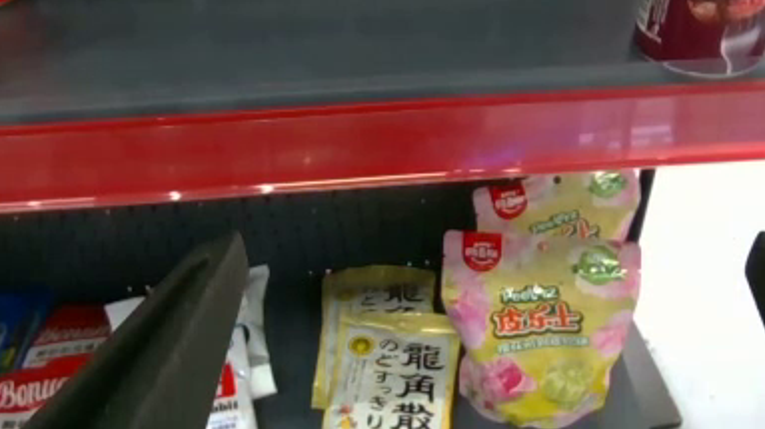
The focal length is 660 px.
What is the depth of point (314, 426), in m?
0.677
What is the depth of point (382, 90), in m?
0.315
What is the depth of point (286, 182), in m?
0.316
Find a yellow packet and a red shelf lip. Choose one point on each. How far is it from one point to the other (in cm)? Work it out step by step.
Yellow packet: at (386, 426), depth ≈ 65.7 cm
Red shelf lip: at (118, 160), depth ≈ 30.6 cm
Offset across the image ≈ 22.5 cm
Depth offset = 65.7 - 30.6 = 35.1 cm
Total distance = √(offset across the image² + depth offset²) = √(22.5² + 35.1²) = 41.7 cm
